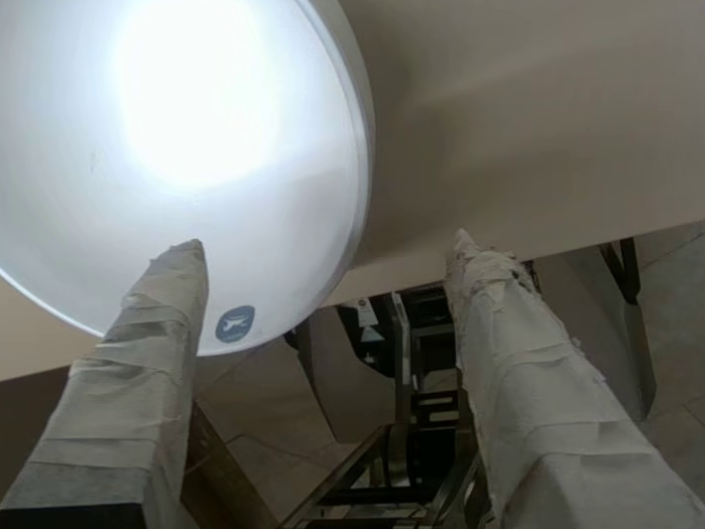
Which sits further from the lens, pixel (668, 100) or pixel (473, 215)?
Pixel (473, 215)
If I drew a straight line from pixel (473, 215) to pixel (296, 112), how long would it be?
About 0.067m
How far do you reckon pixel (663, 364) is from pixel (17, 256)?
About 1.399m
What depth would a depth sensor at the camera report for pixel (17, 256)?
About 0.157m
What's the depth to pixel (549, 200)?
About 0.201m
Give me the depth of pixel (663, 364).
About 1.347m
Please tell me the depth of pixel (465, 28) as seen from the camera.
About 0.178m
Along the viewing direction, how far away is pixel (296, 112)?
About 0.176m
